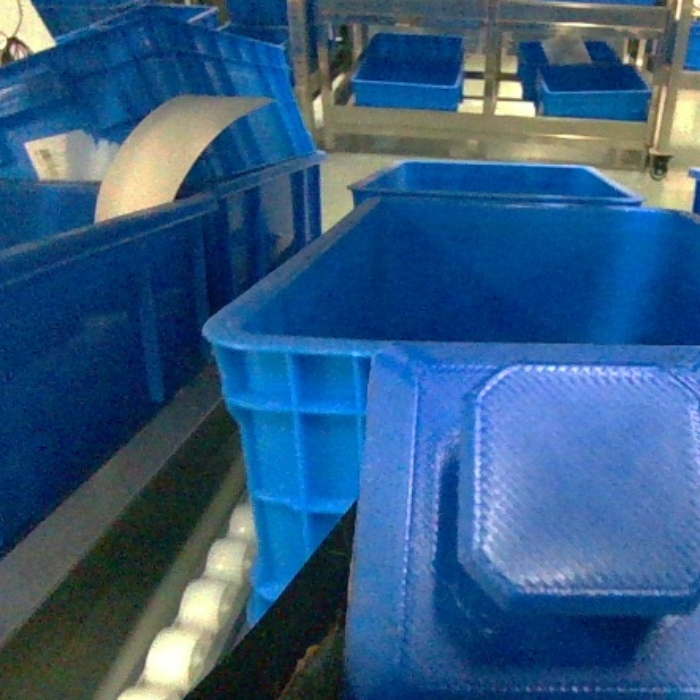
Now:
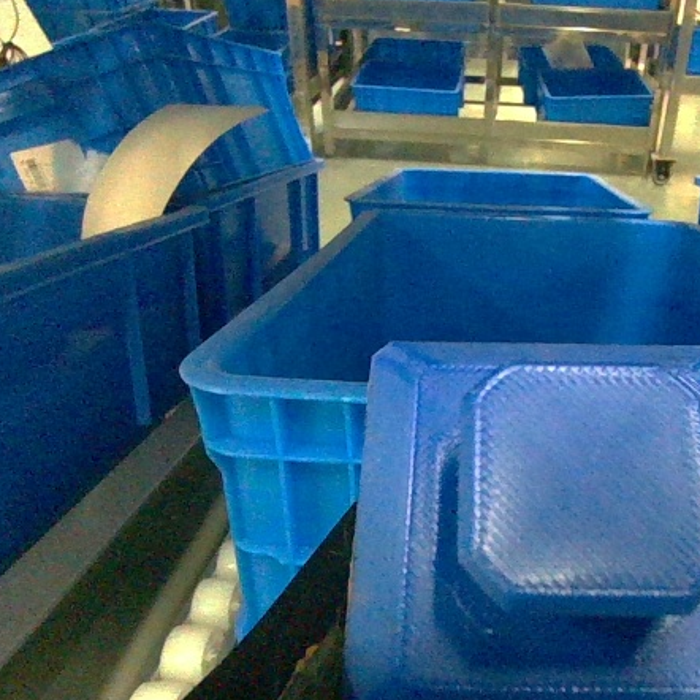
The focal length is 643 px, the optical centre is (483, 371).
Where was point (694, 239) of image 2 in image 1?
[687, 227]
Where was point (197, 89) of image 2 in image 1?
[204, 81]
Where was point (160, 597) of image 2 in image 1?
[177, 556]
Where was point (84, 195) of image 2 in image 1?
[96, 183]
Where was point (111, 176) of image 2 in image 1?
[123, 164]
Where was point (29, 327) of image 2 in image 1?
[52, 302]
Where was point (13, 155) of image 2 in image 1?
[27, 145]
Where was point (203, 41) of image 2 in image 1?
[210, 35]
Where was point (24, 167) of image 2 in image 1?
[38, 156]
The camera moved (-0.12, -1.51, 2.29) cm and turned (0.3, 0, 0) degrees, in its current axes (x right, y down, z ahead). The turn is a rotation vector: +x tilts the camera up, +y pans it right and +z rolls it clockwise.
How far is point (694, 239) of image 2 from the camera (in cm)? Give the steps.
Same point in image 1: (687, 227)
Lens distortion: small
With the camera's turn undone = (687, 227) rotated by (-0.3, 0, 0) degrees = (687, 231)
Disparity in y = 231 - 239 = -8 px, too small to triangulate
Depth by eye: about 58.5 cm
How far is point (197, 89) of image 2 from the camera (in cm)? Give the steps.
Same point in image 1: (204, 81)
Lens distortion: small
With the camera's turn undone = (204, 81) rotated by (-0.3, 0, 0) degrees = (205, 85)
Disparity in x = 205 - 197 = 8 px, too small to triangulate
Depth by eye: about 65.7 cm
